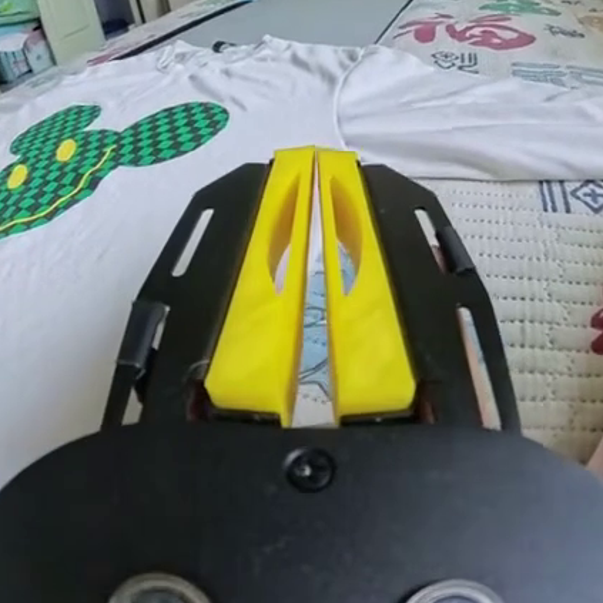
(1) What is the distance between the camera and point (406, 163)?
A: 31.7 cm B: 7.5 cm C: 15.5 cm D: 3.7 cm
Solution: A
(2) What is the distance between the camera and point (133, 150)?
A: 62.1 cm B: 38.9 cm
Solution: B
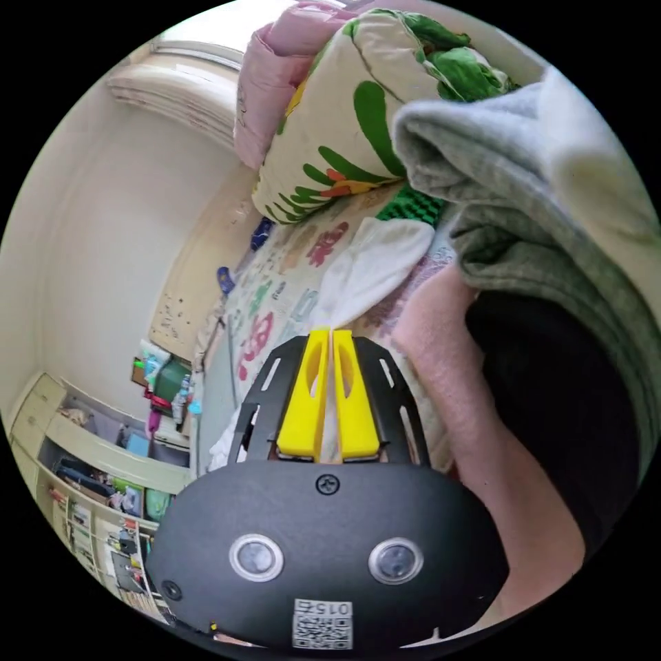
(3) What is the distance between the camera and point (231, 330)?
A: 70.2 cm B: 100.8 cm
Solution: B
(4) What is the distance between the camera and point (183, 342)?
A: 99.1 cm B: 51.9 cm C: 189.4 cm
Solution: C
